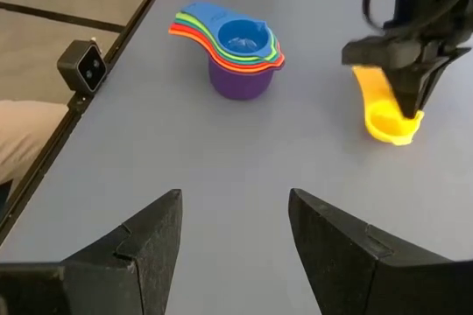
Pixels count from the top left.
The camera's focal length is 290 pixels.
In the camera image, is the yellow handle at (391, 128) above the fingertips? Yes
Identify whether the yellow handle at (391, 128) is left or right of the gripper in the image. Right
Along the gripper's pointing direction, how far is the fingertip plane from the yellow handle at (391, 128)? 20.0 centimeters
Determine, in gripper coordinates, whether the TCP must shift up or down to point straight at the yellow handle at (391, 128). Down
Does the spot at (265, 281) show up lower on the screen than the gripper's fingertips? Yes
